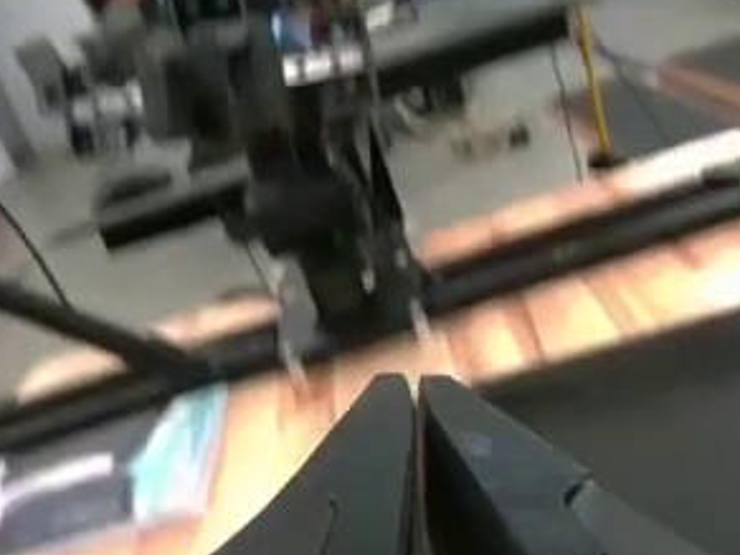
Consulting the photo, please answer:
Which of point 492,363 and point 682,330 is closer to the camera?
point 682,330

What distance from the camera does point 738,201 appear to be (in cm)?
65.6

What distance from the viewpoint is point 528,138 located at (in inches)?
141.86

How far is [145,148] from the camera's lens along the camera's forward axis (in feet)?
1.497

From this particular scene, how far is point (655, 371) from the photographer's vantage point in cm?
51.8

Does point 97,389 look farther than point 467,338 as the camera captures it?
Yes

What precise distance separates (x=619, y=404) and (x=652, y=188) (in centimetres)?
29.4

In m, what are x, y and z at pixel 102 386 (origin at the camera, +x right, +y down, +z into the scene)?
(-0.241, 0.098, 0.732)

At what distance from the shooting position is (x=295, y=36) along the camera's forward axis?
0.476 m

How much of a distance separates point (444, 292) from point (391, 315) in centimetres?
5.2

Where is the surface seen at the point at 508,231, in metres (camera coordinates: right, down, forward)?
(0.126, -0.042, 0.757)

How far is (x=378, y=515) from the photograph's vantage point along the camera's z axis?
2.66 inches

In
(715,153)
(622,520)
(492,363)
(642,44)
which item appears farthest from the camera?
(642,44)

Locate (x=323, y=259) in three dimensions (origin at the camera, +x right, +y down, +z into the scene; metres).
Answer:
(-0.038, -0.014, 0.655)

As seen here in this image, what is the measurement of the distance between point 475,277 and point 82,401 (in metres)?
0.358

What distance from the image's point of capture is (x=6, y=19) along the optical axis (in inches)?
181.06

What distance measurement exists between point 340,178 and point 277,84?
6.36 inches

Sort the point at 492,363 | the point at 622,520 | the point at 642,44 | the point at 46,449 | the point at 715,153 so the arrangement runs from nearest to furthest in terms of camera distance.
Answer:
the point at 622,520
the point at 492,363
the point at 46,449
the point at 715,153
the point at 642,44

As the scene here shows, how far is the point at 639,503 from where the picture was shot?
0.429 m

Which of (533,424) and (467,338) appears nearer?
(533,424)

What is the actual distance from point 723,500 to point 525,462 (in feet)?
1.251

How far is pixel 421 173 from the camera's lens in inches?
141.63

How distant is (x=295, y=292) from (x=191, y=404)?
13.5 centimetres
